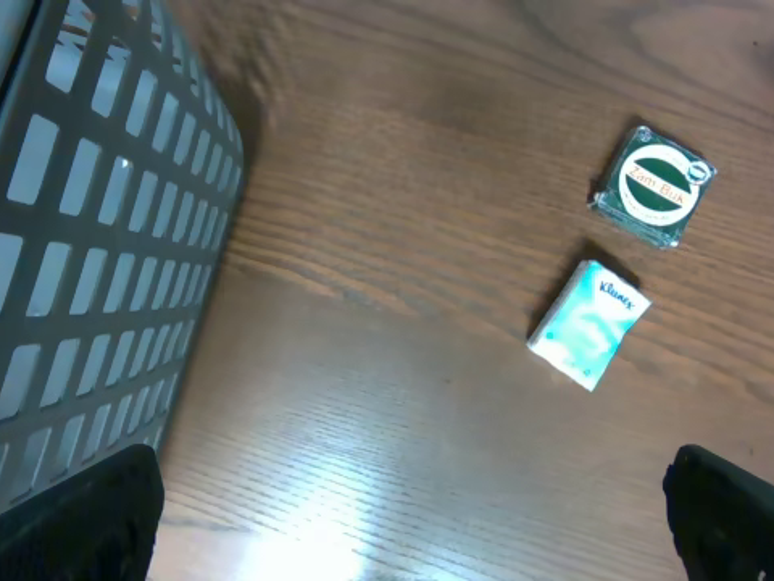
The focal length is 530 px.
Q1. What is the lateral distance, with direction, from the gripper tips to the dark green round-labelled Zam-Buk tin located at (660, 176)?
A1. Approximately 173 millimeters to the right.

Q2. what's the side-to-side gap from the fingers to the mint wipes pack located at (600, 305)
A2. Maybe 127 millimeters to the right.

Q3. How should I move, left or right, to get my gripper in line with the grey lattice-walled plastic basket located at (66, 147)?
A3. Looks like left.

Q4. What's the remaining forward stroke to the mint wipes pack located at (600, 305)?
A4. Around 238 millimeters forward.

Q5. How much higher or lower than the tool line is the grey lattice-walled plastic basket located at (66, 147), as seen by the wrist camera?
A5. Roughly 40 millimeters up.

